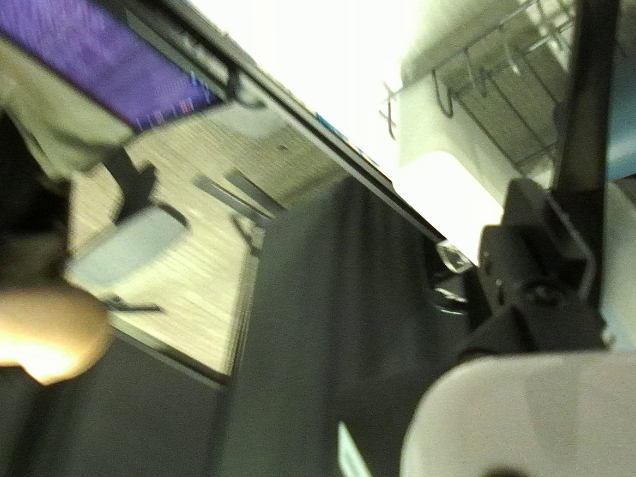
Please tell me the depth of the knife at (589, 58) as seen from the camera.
Around 0.147 m

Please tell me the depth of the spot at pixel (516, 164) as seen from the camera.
Around 0.475 m

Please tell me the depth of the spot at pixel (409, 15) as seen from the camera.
Around 0.398 m

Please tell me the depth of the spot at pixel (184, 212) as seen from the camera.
Around 1.838 m

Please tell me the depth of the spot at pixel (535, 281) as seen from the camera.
Around 0.121 m

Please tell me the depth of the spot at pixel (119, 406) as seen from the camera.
Around 2.118 m

